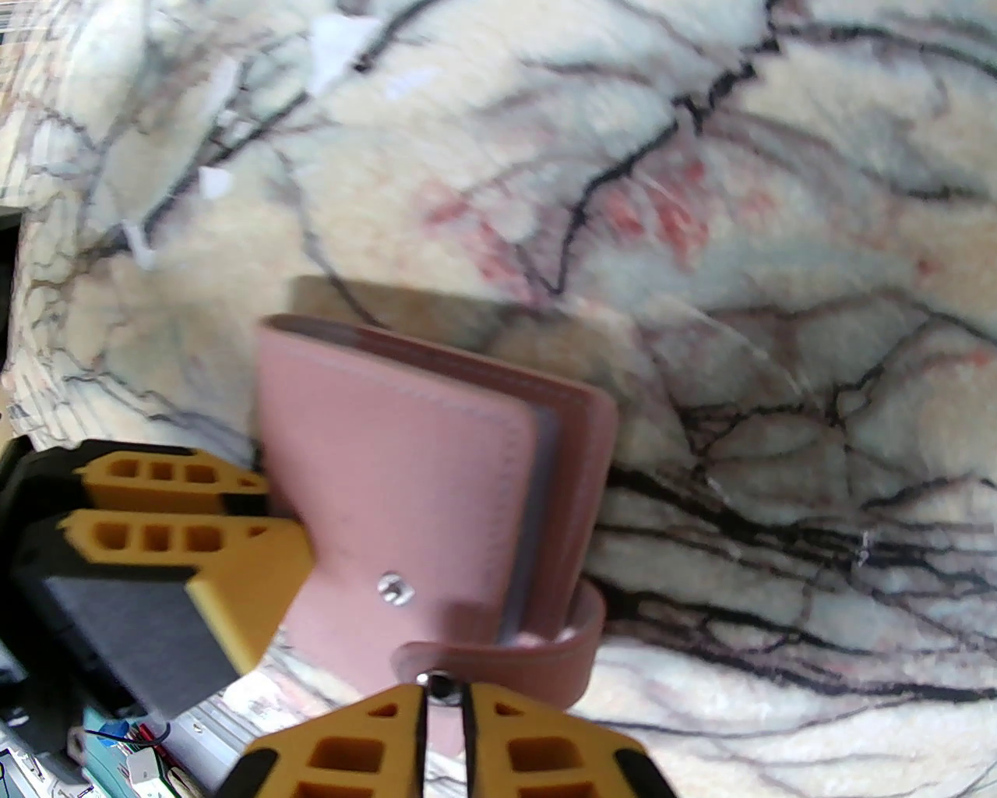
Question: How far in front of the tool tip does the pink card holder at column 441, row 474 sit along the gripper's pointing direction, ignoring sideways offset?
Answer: Estimated 2.1 centimeters.

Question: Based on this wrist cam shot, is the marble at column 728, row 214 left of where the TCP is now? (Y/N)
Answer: N

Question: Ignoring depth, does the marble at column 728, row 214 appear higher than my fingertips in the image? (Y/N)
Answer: Y.

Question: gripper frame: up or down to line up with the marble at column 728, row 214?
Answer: For pointing at the marble at column 728, row 214, the required vertical shift in the tool frame is up.

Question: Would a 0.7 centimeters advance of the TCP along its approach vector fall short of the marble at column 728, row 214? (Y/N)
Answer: Y

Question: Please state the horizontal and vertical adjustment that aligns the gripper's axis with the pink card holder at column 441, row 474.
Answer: It's 0.4 centimeters to the left and 3.0 centimeters up in the gripper's frame.

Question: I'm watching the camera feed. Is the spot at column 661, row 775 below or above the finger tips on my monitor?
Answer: In the photo, the spot at column 661, row 775 is below the finger tips.

